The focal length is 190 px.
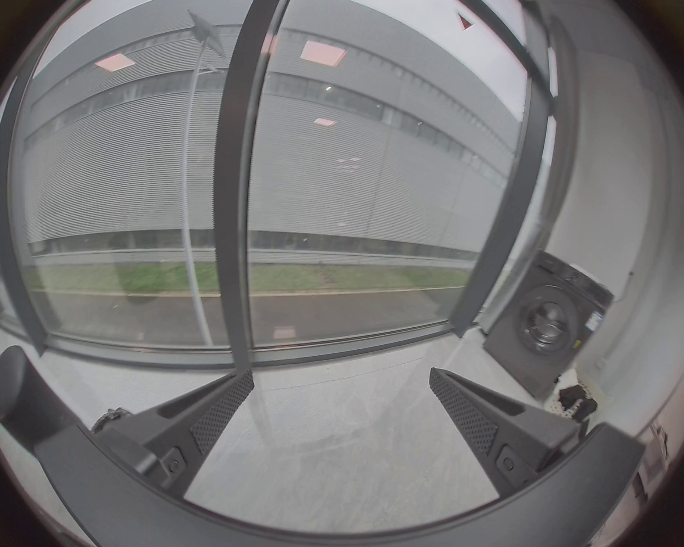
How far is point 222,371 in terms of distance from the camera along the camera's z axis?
723 mm

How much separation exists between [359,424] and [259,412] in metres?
0.413

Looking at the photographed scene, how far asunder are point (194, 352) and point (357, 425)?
0.813 meters

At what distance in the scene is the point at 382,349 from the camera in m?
1.059

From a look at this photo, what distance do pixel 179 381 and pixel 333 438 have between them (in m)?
0.707

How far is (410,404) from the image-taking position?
2.534 feet

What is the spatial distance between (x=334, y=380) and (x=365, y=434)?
0.284 m

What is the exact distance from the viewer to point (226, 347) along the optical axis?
78.1 cm

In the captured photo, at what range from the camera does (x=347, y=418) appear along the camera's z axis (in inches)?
26.69

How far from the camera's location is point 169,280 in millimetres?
565

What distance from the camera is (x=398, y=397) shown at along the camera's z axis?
2.626ft

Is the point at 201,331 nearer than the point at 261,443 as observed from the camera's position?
No

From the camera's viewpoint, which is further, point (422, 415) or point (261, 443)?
point (422, 415)

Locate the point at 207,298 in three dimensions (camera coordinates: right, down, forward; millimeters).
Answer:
(-536, 100, 653)

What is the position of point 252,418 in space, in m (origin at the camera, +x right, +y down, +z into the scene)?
(-0.351, 0.572, 0.588)

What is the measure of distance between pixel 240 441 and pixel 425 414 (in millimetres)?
804

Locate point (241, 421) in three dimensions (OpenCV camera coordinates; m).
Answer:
(-0.389, 0.577, 0.566)

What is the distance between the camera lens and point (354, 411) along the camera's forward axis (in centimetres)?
71.5

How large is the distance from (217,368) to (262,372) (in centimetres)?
21.6

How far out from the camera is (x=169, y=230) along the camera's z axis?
491 mm
